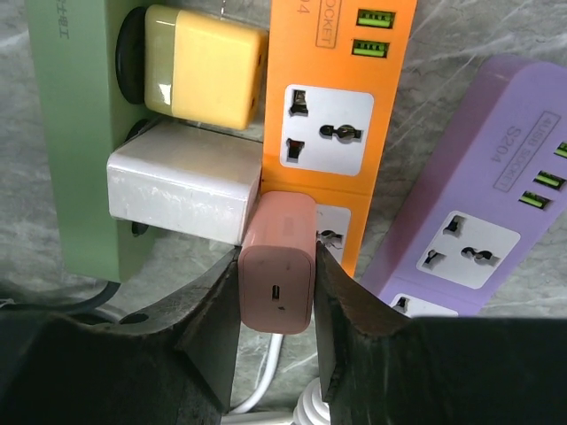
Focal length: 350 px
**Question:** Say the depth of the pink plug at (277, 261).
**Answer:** Close to 12.2 centimetres.

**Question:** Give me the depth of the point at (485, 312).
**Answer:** Maybe 21.2 centimetres.

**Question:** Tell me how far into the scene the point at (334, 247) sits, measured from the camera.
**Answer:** That's 16.3 centimetres.

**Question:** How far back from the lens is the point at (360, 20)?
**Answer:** Around 11.8 centimetres.

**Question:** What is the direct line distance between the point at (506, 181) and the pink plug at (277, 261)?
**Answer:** About 9.7 centimetres apart.

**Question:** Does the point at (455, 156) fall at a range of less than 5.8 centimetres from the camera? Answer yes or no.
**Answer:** no

